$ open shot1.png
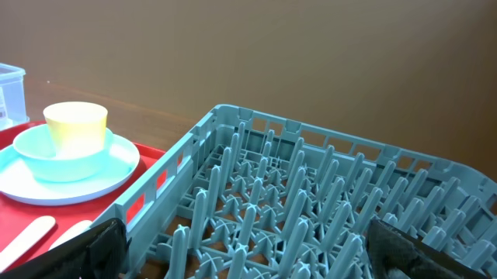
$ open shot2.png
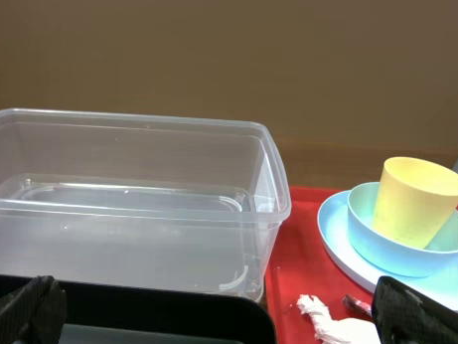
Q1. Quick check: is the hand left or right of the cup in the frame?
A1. left

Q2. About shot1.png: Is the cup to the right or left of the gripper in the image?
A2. left

